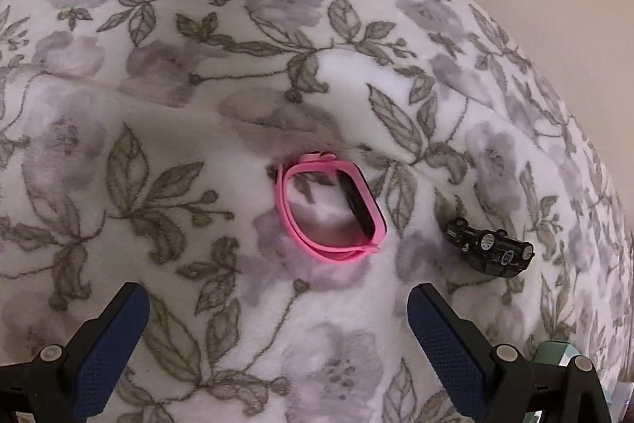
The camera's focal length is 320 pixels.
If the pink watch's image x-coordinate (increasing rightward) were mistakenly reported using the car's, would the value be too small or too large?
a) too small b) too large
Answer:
b
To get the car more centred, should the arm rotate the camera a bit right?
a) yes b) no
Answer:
a
